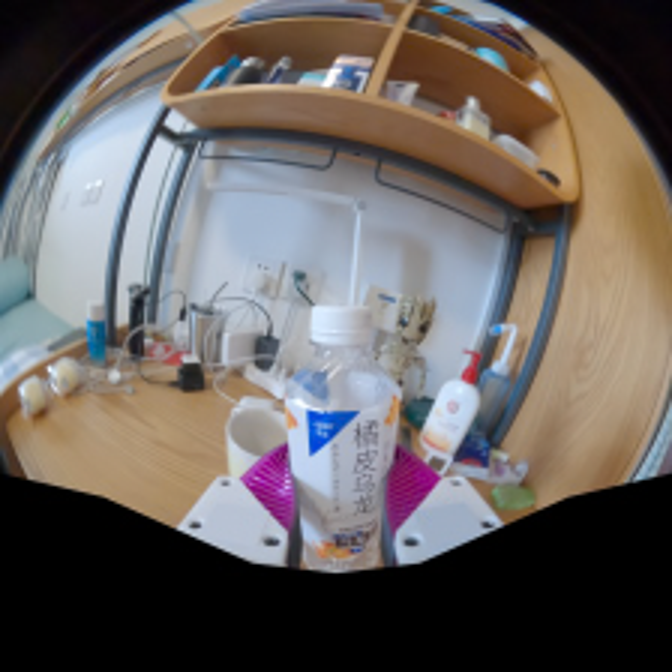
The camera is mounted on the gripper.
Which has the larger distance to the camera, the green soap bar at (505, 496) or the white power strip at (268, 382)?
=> The white power strip.
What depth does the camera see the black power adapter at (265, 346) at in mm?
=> 494 millimeters.
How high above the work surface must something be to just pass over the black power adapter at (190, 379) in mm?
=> 52 millimeters.
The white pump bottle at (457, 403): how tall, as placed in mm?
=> 134 millimeters.
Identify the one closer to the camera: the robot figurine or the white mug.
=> The white mug.
